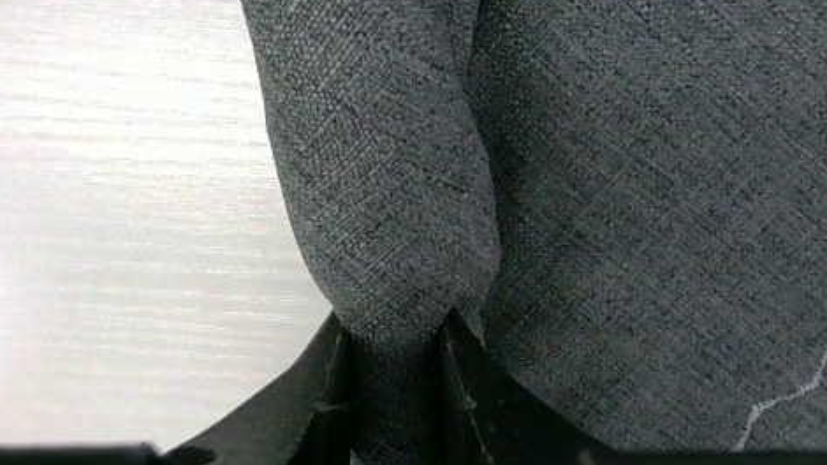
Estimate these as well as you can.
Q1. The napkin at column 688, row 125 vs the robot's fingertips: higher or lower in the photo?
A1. higher

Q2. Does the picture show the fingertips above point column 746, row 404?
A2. yes

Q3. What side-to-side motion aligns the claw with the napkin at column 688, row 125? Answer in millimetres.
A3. right by 60

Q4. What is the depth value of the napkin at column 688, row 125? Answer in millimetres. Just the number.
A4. 139

